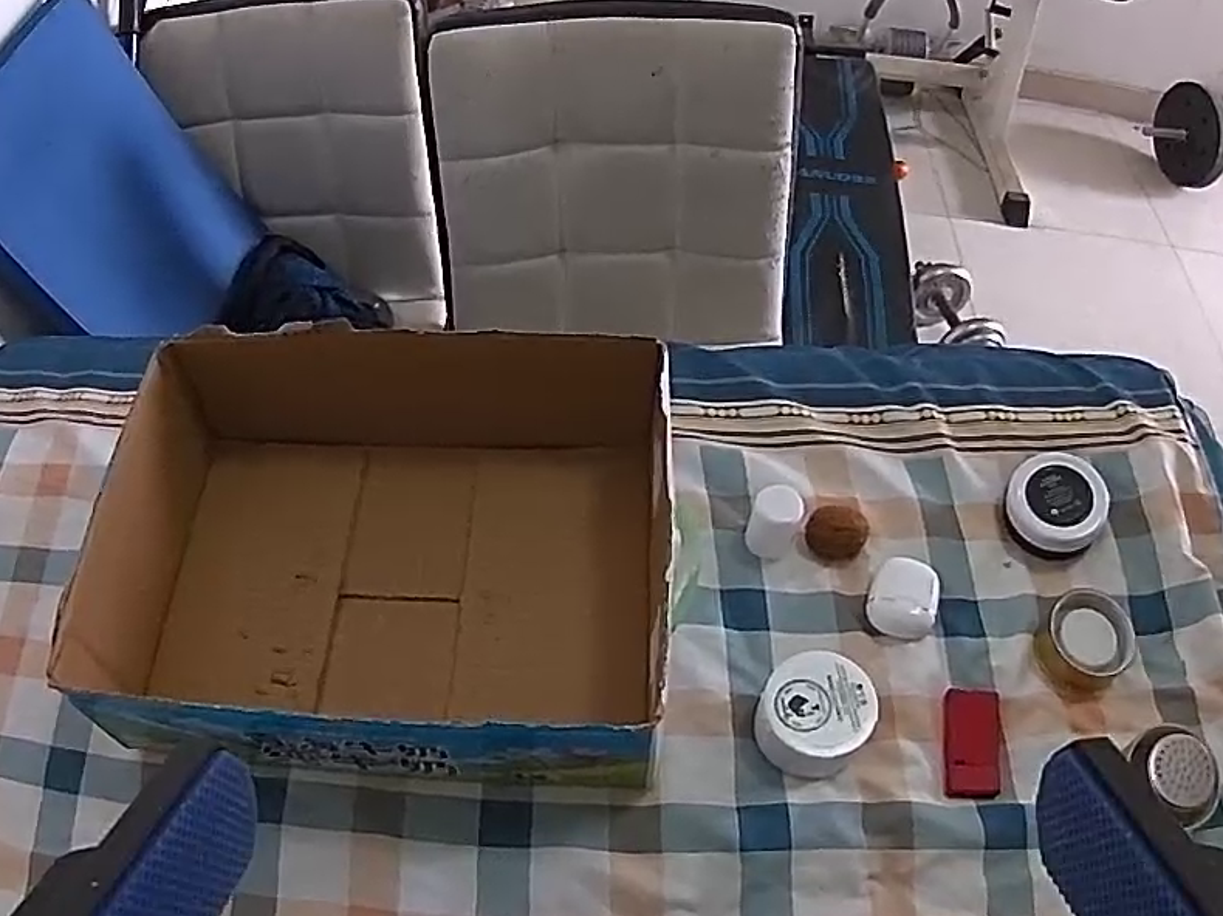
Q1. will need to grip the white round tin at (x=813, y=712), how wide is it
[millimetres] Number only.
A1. 77

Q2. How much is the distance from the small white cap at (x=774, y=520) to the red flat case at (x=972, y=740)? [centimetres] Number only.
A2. 18.7

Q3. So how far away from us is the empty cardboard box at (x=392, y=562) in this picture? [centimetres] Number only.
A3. 61.1

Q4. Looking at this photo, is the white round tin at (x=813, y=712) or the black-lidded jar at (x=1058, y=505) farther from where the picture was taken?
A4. black-lidded jar

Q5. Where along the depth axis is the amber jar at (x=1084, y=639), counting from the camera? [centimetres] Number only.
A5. 56.6

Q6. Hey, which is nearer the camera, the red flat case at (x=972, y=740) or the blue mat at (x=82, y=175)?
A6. red flat case

